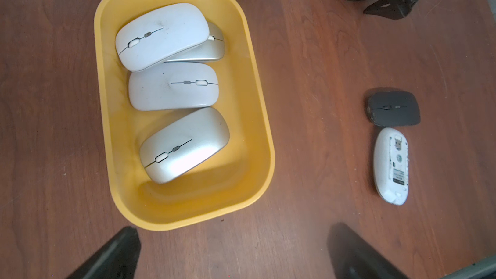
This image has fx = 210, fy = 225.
Q1. Moving at the same steady speed straight from the camera, which could the gripper reach first, the black mouse seen at (x=392, y=107) or the white mouse seen at (x=170, y=30)?
A: the black mouse
B: the white mouse
A1. B

Q2. If I drag the black mouse seen at (x=392, y=107) straight away from the white mouse seen at (x=170, y=30), which way does it move in the image, right or left?
A: right
B: left
A2. A

Q3. If the image were spun half a turn in its own plane, would the black mouse seen at (x=392, y=107) lie to the left or right of the white mouse seen at (x=170, y=30)?
A: left
B: right
A3. A

Q4. If both were identical tools, which would look larger to this wrist camera, the black mouse seen at (x=392, y=107) or the white mouse seen at (x=170, y=30)?
A: the white mouse
B: the black mouse
A4. A

